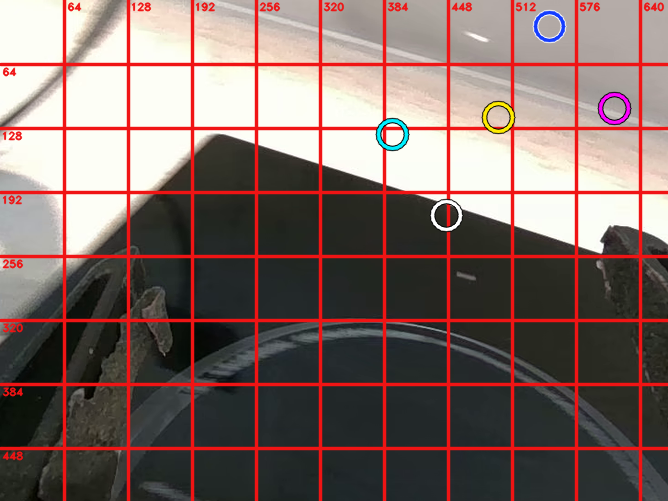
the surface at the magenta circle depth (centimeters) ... 34
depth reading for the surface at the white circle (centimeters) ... 29
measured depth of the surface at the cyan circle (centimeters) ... 33
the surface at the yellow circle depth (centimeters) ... 34
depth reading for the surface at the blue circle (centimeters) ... 32
